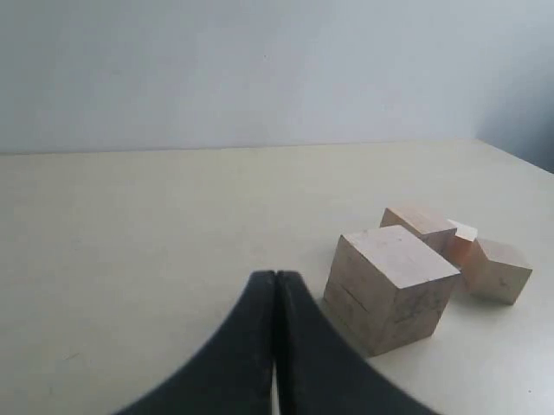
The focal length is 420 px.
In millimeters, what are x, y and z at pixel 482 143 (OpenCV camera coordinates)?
(516, -113, 1070)

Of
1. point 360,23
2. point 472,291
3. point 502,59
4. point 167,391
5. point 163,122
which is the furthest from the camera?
point 502,59

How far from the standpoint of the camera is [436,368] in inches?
14.91

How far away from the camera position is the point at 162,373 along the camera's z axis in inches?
13.10

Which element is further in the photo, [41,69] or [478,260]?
[41,69]

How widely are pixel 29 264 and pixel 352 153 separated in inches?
23.87

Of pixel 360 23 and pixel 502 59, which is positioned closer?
pixel 360 23

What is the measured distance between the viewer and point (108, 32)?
1.988 feet

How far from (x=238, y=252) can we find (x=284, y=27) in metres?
0.415

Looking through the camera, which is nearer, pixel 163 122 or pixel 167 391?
pixel 167 391

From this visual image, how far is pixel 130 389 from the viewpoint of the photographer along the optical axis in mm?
317

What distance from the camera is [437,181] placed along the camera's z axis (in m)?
0.788

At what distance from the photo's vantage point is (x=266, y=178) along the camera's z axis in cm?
68.7

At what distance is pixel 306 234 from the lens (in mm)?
549

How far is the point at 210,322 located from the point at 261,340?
32.5cm

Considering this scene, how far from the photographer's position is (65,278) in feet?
1.347

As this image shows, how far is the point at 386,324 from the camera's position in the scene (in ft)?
1.202

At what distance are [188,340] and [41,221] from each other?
244mm

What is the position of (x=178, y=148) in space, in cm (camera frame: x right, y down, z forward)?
(-16.8, -7.0, 74.2)

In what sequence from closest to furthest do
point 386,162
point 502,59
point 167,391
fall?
point 167,391 < point 386,162 < point 502,59

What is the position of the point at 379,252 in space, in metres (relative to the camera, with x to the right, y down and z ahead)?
(0.095, 0.058, 0.387)

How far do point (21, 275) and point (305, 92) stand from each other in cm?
55.9

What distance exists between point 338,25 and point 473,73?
40.1 cm
